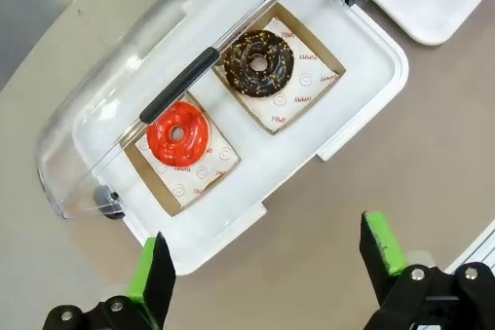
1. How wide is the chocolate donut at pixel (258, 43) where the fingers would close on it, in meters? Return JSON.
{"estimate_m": 0.092}
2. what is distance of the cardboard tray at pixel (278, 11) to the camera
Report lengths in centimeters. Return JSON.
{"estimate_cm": 47.3}
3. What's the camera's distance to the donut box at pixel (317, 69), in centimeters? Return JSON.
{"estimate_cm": 46.5}
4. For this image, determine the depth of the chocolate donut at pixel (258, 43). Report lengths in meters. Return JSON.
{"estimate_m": 0.464}
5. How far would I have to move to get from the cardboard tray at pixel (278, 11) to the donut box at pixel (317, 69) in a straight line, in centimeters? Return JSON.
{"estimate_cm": 9.8}
